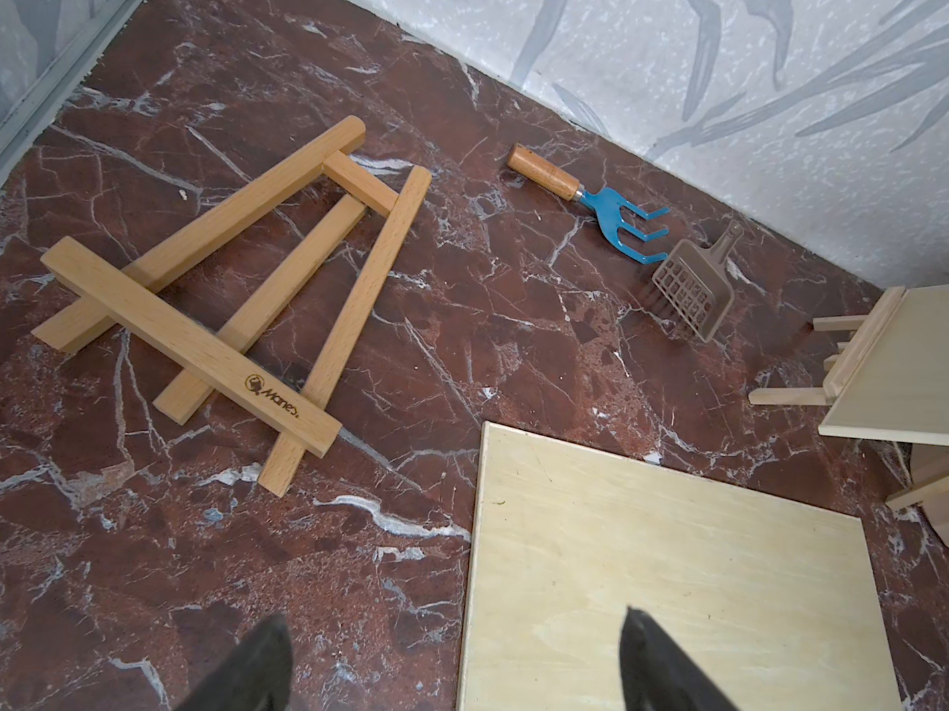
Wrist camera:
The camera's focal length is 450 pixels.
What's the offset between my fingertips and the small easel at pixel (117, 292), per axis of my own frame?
left: 196 mm / up: 14 mm / forward: 194 mm
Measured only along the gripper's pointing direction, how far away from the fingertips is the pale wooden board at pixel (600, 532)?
approximately 215 mm
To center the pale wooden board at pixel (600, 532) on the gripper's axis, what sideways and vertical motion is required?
right: 122 mm / down: 183 mm
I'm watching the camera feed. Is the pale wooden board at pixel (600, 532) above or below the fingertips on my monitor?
above
